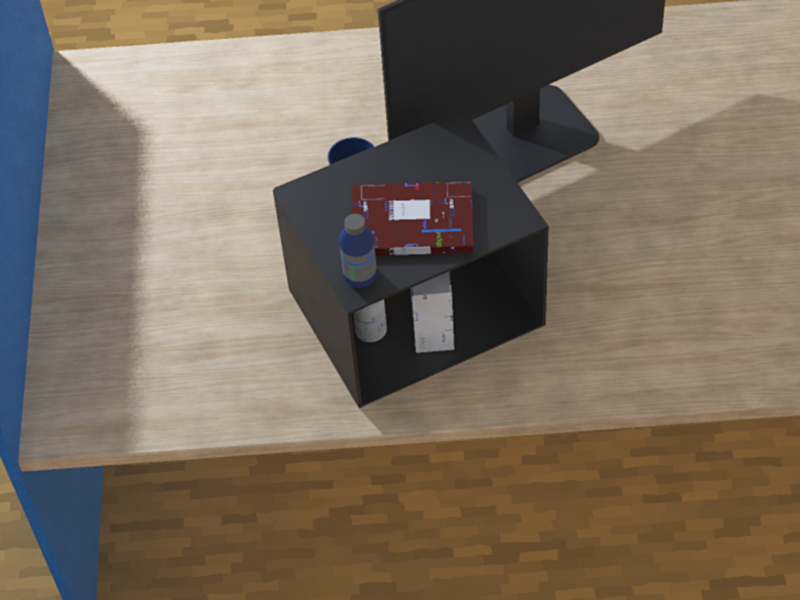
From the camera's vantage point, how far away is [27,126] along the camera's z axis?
314.0 centimetres

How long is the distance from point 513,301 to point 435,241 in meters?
0.313

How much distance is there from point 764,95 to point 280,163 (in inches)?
35.21

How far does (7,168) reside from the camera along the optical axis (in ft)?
9.698

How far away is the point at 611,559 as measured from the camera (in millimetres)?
3461

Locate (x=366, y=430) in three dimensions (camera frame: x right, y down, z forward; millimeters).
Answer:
(-54, 211, 2883)

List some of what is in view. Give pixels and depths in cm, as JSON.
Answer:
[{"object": "book", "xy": [417, 216], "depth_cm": 278.0}, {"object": "monitor", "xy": [504, 68], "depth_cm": 305.6}]

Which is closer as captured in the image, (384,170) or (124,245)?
(384,170)

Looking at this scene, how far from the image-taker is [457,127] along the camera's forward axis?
114.49 inches

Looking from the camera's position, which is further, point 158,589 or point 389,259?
point 158,589

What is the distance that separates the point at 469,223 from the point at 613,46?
0.589 m

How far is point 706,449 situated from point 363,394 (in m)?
0.971

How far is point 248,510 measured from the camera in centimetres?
356.4

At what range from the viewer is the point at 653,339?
296.2 cm

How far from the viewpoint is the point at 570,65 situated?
314.6 cm

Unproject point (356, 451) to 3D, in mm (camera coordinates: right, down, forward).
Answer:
(-89, 308, 3634)

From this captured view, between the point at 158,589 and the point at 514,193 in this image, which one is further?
the point at 158,589

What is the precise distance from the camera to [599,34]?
3.124 m
